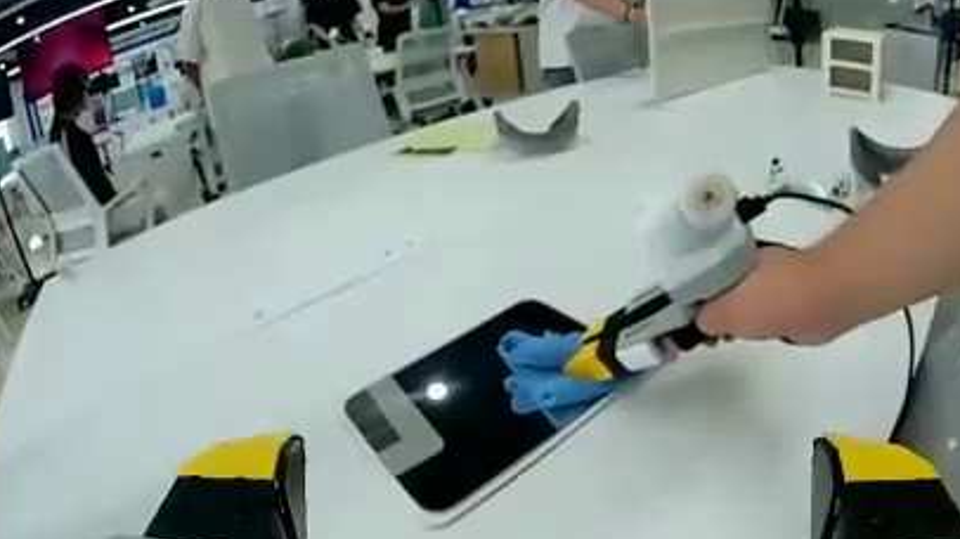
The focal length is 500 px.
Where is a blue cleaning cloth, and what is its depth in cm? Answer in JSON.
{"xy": [542, 386], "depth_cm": 39.9}
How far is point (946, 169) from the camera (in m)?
0.196
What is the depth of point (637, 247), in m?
0.623
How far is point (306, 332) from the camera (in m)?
0.515
